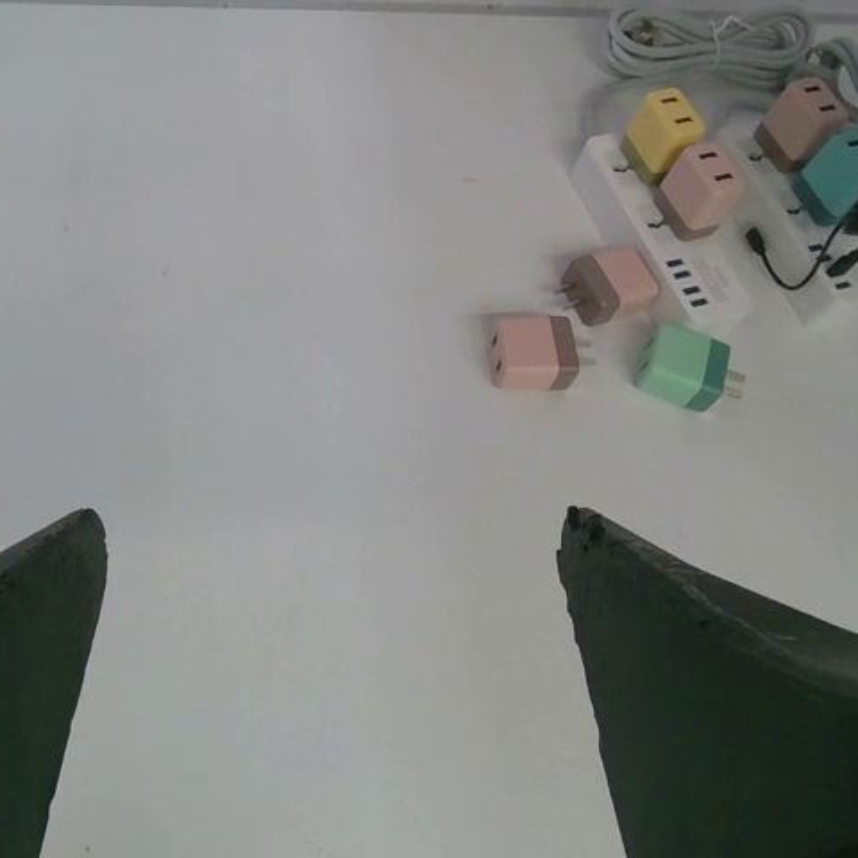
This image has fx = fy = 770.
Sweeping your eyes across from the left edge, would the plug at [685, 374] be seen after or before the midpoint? After.
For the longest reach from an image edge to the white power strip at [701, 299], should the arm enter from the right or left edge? Left.
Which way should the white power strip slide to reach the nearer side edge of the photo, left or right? Right.
